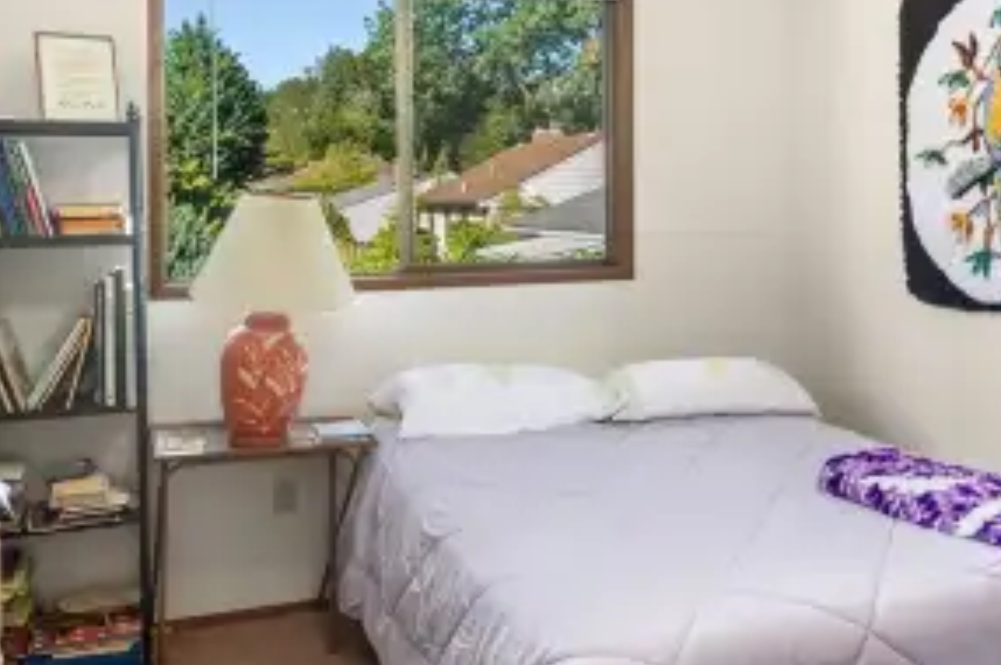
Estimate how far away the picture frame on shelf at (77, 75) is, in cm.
333.4
